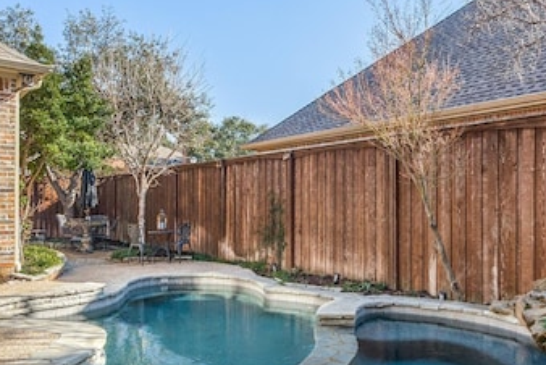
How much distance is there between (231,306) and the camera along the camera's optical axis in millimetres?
8078

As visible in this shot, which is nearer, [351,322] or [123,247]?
[351,322]

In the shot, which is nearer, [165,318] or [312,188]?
[165,318]

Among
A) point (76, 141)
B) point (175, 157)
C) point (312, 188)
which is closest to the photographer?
point (312, 188)

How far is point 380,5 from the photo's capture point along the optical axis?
316 inches

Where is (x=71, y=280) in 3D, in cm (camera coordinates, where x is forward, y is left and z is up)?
(887, 366, -179)

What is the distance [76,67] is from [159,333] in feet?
28.0

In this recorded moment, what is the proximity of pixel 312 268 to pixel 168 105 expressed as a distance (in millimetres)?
7258

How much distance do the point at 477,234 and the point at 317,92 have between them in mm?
7294

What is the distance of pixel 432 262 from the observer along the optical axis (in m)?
7.10

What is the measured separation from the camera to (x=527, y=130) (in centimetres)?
621

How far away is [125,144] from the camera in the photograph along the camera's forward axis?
499 inches

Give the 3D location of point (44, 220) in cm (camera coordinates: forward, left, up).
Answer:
(1836, 854, -145)

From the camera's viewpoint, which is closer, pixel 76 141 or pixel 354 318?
pixel 354 318

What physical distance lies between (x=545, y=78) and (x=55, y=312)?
784 centimetres

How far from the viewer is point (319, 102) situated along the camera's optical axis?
1243cm

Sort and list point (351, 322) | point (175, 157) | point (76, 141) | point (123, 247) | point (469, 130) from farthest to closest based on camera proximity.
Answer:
point (175, 157), point (123, 247), point (76, 141), point (469, 130), point (351, 322)

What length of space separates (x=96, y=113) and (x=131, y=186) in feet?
10.1

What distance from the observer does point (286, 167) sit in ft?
32.3

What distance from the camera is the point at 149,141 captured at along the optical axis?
12.8 meters

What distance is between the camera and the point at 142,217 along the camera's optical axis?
39.5 feet

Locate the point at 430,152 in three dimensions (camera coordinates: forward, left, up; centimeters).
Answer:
(692, -224, 41)

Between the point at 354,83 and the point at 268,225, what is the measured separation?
353 cm
